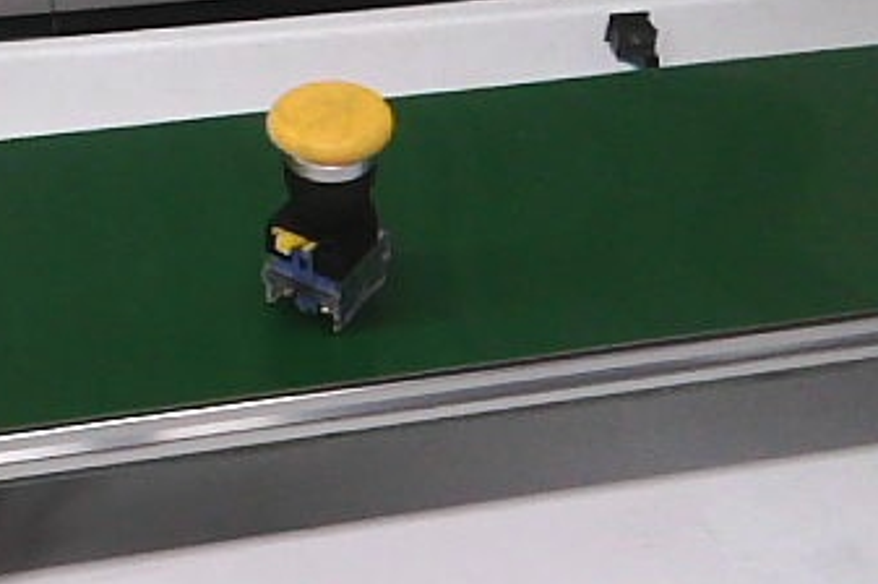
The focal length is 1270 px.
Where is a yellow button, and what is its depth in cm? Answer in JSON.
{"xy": [326, 121], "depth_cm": 37.6}
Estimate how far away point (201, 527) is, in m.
0.453
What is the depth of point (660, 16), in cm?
67.1
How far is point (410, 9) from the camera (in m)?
0.675
